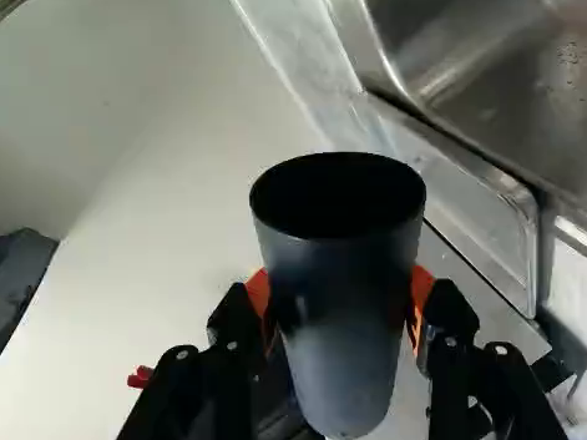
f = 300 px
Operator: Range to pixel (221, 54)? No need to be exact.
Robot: about 0.42 m
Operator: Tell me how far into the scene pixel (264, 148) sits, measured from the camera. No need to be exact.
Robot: about 0.51 m
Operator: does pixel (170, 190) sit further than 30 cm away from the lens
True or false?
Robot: true
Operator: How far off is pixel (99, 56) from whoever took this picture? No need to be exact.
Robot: about 0.39 m
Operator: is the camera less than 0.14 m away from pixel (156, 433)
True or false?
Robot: true
